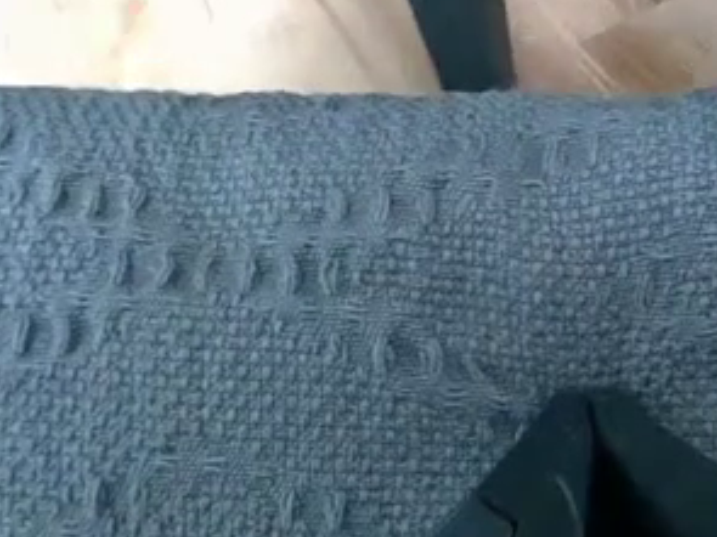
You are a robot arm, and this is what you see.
The camera sees the surface at (710, 516) at a depth of 6.5 centimeters.
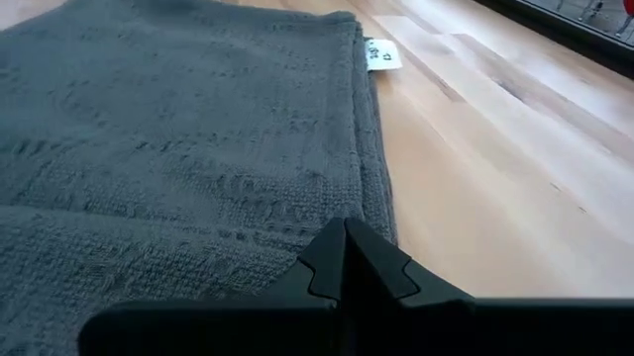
The camera sees the surface at (253, 21) at a depth of 28.2 centimeters.
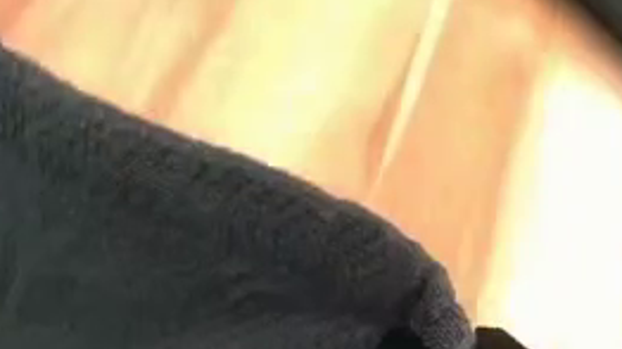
The camera sees the surface at (229, 119) at a depth of 27.3 centimeters.
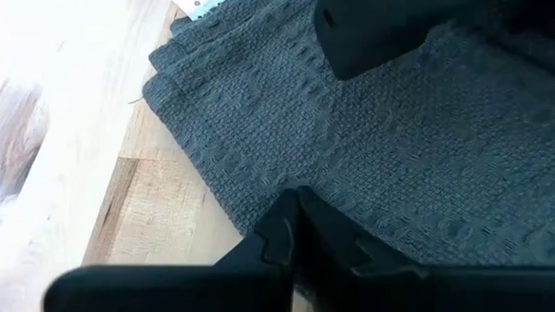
The camera sees the surface at (486, 259) at a depth of 9.0 centimeters.
